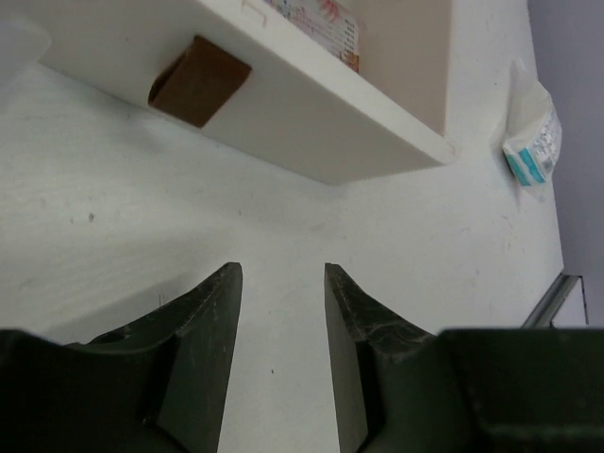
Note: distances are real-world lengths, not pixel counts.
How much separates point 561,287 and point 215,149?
65.3cm

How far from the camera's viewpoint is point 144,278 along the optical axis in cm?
15.7

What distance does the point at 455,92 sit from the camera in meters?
0.370

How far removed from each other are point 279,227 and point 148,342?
14.0cm

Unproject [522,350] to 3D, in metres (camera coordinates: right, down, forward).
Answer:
(0.020, 0.011, 0.033)

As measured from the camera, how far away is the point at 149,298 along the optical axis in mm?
158

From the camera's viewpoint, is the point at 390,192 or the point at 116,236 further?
the point at 390,192

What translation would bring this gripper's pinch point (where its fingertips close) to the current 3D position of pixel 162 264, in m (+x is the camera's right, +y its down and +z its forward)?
(-0.053, -0.002, 0.013)

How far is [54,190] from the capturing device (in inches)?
5.37

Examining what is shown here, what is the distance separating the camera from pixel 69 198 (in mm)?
140

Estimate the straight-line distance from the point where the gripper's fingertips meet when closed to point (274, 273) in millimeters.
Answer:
55

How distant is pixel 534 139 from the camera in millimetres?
421

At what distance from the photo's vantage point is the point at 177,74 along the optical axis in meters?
0.119

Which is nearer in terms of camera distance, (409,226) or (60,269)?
(60,269)

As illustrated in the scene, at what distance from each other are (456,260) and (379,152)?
220mm

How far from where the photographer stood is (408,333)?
7.9cm

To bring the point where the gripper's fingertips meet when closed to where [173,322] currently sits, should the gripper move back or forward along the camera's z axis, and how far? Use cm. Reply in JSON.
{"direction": "back", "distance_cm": 6.3}

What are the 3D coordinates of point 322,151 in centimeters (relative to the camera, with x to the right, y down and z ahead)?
(1.3, -3.8, 18.1)

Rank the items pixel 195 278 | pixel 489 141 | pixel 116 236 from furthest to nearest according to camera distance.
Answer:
pixel 489 141 → pixel 195 278 → pixel 116 236

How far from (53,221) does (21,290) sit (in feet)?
0.086

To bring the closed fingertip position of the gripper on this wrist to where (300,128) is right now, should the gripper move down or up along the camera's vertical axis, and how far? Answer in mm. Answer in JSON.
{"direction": "up", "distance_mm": 60}

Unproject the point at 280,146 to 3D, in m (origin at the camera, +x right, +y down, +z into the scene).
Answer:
(-0.007, -0.041, 0.181)

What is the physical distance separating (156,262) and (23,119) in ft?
0.235

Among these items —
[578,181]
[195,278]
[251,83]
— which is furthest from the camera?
[578,181]

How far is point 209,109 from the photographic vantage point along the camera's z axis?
5.29 inches

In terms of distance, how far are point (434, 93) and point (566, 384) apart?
191 mm

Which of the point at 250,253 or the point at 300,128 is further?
the point at 250,253
